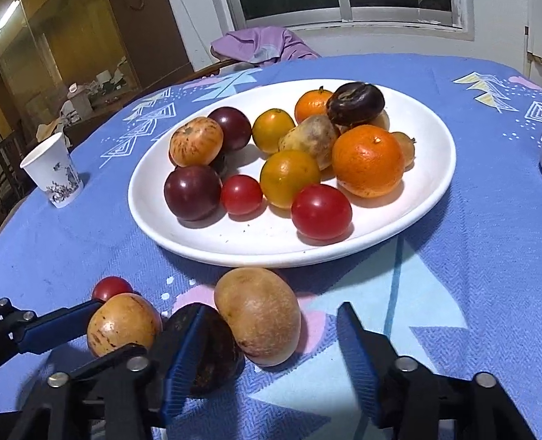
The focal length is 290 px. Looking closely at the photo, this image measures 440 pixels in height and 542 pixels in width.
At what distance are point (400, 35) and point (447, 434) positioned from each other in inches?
52.94

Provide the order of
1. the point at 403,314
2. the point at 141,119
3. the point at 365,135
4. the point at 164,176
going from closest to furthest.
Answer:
the point at 403,314 < the point at 365,135 < the point at 164,176 < the point at 141,119

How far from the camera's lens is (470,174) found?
18.8cm

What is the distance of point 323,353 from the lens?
12.4 centimetres

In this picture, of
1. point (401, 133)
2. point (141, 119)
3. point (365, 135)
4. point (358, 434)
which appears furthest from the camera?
point (141, 119)

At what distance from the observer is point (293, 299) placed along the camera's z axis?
0.380 ft

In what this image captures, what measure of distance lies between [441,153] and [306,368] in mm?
160

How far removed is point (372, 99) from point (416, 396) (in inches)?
6.36

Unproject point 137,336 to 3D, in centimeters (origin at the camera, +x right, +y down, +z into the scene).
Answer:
(-6.5, 5.6, 12.0)

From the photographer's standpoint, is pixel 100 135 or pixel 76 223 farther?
pixel 100 135

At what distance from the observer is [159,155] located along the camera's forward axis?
250mm

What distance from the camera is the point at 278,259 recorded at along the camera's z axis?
0.12 m

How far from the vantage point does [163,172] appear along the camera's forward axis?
9.51 inches

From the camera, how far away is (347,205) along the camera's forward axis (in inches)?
5.88

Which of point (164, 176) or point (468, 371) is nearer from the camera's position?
point (468, 371)

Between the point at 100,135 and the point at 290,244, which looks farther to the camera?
the point at 100,135

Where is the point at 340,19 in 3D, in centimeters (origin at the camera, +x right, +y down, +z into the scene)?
(32.4, -95.7, 108.7)

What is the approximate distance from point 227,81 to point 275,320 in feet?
1.57

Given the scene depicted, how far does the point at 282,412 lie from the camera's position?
107 mm

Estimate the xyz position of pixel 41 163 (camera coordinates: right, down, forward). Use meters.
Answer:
(-0.278, -0.074, 0.259)

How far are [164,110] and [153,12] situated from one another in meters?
0.99

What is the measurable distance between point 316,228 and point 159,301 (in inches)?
4.23

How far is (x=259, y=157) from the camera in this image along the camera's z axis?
24.7cm
